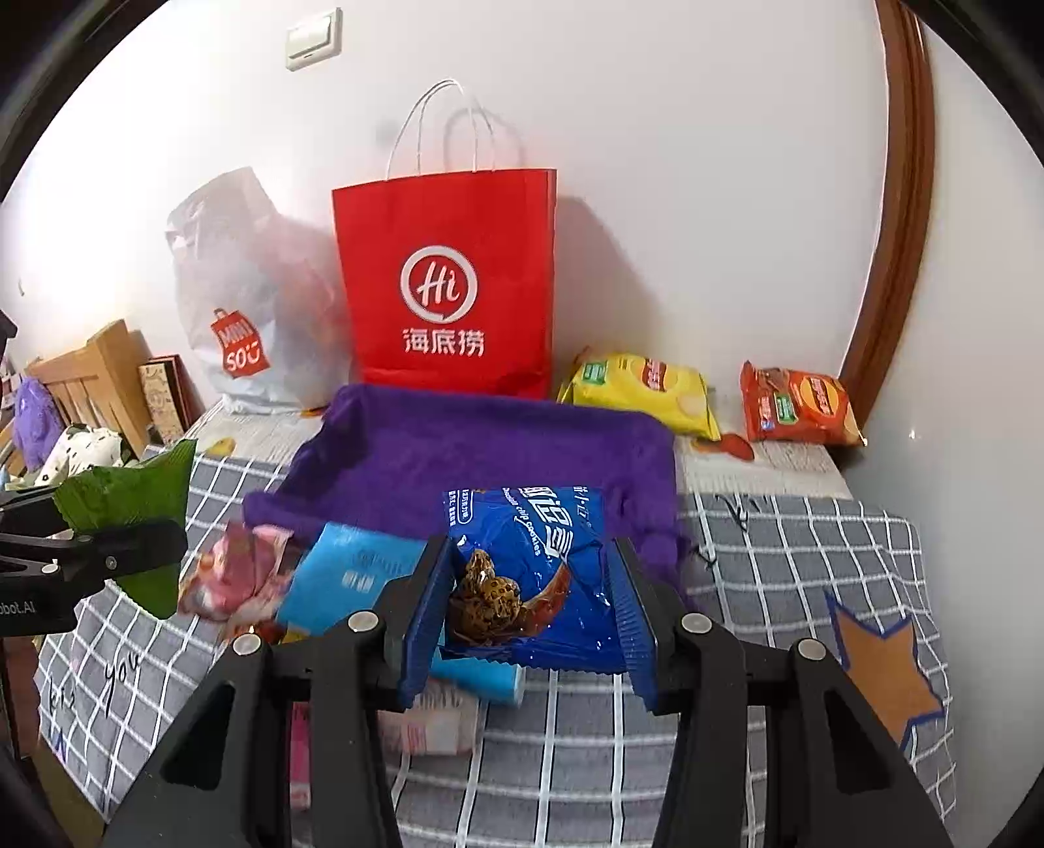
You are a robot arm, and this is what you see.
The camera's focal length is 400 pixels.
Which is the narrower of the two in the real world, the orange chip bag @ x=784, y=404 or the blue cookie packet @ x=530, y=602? the blue cookie packet
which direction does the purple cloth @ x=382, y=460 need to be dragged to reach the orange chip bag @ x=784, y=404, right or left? right
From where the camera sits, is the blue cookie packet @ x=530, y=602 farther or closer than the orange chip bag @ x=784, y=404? closer
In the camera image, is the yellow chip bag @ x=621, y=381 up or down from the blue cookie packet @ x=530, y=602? up
